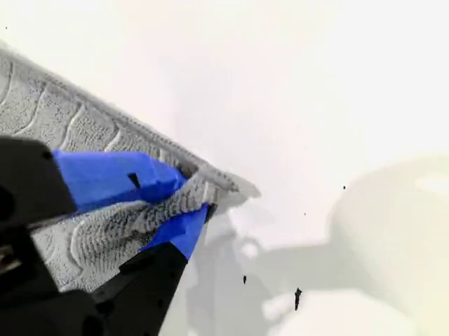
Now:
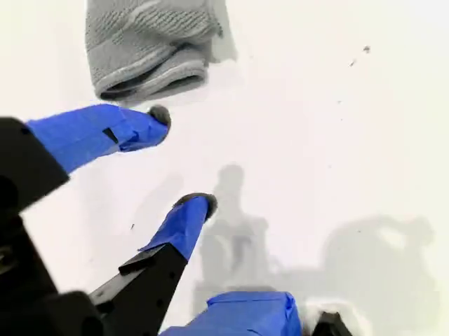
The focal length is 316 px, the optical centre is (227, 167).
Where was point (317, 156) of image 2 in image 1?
out of view
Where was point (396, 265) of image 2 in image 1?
out of view
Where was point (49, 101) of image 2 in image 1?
out of view
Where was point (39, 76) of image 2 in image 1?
out of view
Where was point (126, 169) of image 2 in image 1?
out of view
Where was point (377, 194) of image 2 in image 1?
out of view
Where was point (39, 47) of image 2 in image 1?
out of view
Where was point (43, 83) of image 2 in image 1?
out of view
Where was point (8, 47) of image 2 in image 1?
out of view
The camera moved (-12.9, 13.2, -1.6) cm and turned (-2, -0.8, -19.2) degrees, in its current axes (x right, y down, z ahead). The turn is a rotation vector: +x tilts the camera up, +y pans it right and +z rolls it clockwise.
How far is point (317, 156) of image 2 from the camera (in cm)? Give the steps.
Same point in image 1: out of view, so can't triangulate
Estimated depth ≈ 18.7 cm
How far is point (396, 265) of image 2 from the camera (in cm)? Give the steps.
Same point in image 1: out of view, so can't triangulate
Estimated depth ≈ 16.9 cm
